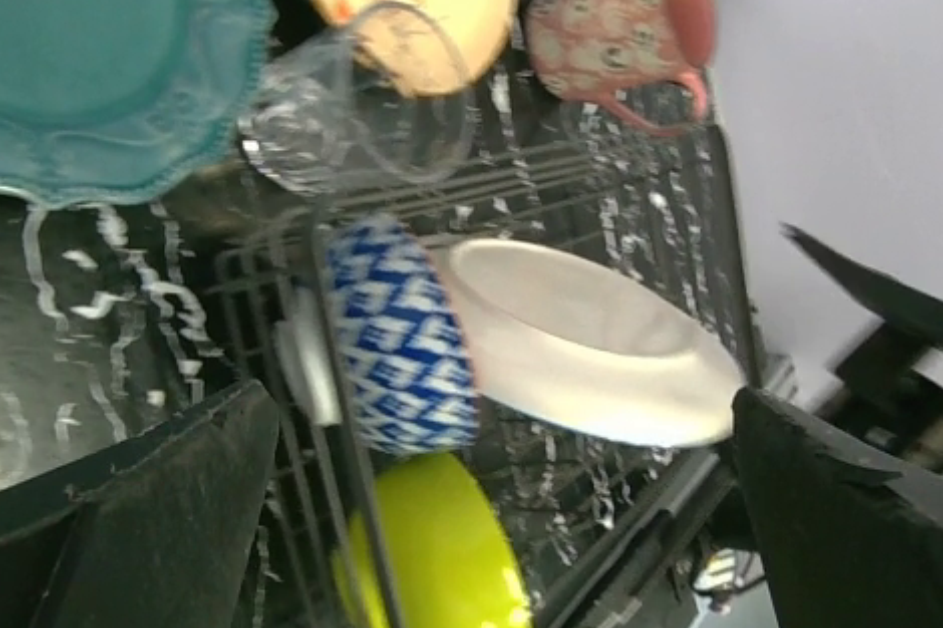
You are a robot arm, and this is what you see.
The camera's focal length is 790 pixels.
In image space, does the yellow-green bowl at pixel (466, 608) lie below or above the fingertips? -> In the picture, the yellow-green bowl at pixel (466, 608) is below the fingertips.
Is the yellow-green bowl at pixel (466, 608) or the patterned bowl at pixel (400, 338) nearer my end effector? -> That would be the patterned bowl.
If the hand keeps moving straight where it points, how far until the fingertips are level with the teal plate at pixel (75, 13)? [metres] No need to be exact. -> Estimated 0.22 m.
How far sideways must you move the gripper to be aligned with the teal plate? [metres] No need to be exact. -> 0.19 m left to line up with the teal plate.
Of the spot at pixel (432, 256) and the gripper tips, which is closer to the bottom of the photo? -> The gripper tips are closer to the bottom edge than the spot at pixel (432, 256).
